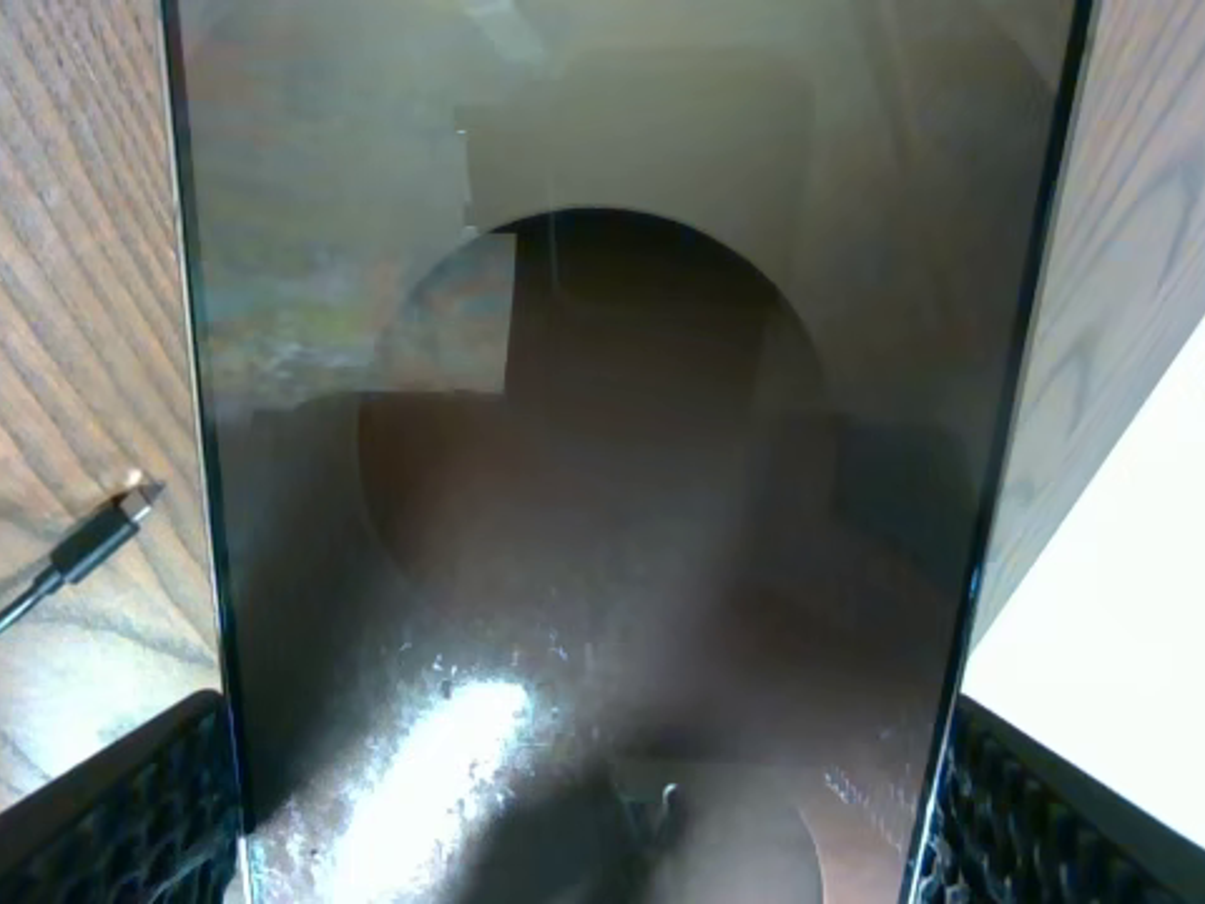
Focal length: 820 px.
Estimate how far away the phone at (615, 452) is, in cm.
8.0
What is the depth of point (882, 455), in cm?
7.9
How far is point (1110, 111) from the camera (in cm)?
29.1
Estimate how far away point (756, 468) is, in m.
0.080
